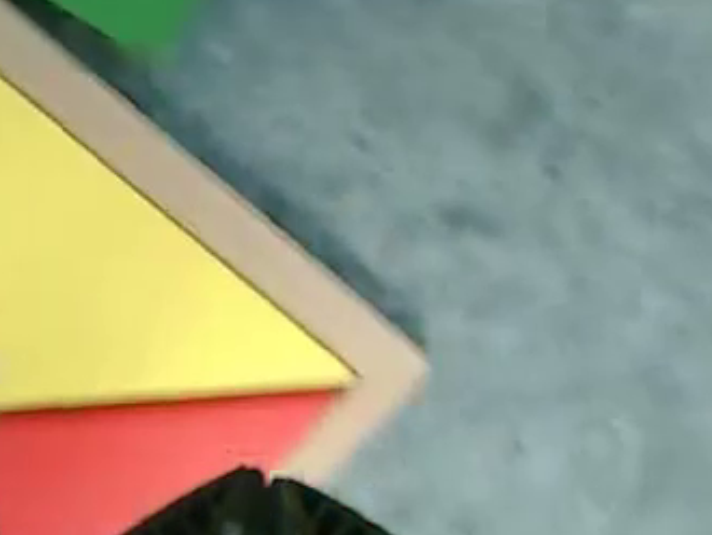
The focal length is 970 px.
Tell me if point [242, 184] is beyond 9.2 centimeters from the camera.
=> yes
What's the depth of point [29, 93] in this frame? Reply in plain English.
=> Somewhere near 16.6 centimeters.
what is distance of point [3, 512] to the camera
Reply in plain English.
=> 18.2 centimeters, roughly.
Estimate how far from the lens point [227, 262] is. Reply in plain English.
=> 17.5 centimeters or so.
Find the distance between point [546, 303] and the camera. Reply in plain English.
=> Its depth is about 19.1 centimeters.
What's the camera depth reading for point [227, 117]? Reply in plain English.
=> Depth: 17.9 centimeters.
